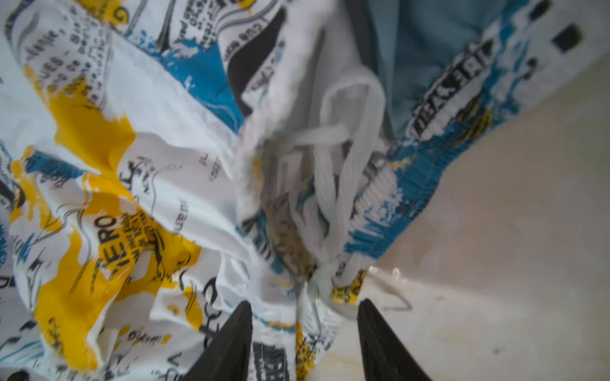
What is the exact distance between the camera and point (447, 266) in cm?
10.4

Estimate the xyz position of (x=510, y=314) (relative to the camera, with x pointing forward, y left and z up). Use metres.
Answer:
(0.104, -0.101, -0.057)

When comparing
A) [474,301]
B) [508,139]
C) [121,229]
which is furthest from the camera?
[121,229]

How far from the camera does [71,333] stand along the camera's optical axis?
11.9 cm

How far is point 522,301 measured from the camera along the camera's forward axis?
0.101 m

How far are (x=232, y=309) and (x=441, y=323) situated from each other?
0.386ft

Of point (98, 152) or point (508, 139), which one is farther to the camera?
point (98, 152)

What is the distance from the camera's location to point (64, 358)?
12.2cm

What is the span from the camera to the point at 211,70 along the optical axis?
0.274ft

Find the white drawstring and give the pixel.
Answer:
[343,184]

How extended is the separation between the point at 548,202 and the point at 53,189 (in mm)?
259

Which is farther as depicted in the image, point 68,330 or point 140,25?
point 68,330

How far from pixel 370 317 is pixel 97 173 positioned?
0.158 metres

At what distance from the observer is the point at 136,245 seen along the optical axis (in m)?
0.130

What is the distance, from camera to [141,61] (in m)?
0.097

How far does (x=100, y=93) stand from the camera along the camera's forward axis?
11.0cm

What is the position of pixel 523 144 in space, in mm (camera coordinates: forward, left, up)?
(85, -88, 17)

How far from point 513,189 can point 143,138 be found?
172mm
